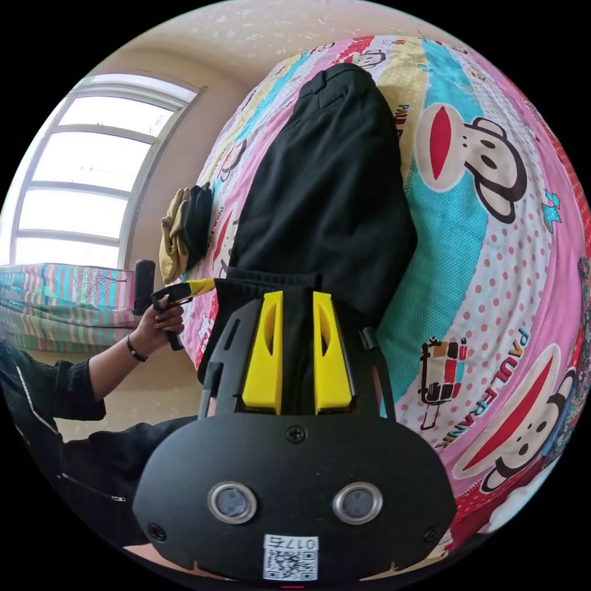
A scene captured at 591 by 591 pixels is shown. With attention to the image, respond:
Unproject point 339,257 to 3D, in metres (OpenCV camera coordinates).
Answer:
(0.047, -0.046, 0.169)

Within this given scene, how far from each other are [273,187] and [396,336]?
286 millimetres

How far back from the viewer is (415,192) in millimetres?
143

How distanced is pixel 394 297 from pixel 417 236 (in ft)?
0.228

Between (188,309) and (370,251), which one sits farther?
(188,309)

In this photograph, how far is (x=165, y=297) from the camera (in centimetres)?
29.2

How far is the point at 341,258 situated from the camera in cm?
16.8

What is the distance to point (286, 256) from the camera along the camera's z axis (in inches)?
9.47

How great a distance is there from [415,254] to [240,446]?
20.7 cm

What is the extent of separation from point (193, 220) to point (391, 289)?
54.0 centimetres

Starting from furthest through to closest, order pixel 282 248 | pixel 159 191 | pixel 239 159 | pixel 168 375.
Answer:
pixel 168 375 > pixel 159 191 > pixel 239 159 > pixel 282 248

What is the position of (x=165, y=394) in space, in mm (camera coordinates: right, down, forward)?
(-1017, 736, 1020)

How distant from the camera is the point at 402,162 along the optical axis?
14.4 centimetres

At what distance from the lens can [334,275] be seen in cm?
17.7

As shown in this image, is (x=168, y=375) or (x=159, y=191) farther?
(x=168, y=375)

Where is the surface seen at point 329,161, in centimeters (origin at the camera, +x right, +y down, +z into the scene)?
(4.5, -17.6, 17.2)

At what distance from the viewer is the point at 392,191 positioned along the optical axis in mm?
142

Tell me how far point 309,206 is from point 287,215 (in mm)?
39

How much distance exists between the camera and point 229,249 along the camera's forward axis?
39.0 cm

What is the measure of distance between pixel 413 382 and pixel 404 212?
17.7cm

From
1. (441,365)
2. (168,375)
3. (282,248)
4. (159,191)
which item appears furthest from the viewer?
(168,375)

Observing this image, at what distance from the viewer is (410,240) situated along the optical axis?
0.138 meters

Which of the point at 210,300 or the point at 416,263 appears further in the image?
the point at 210,300
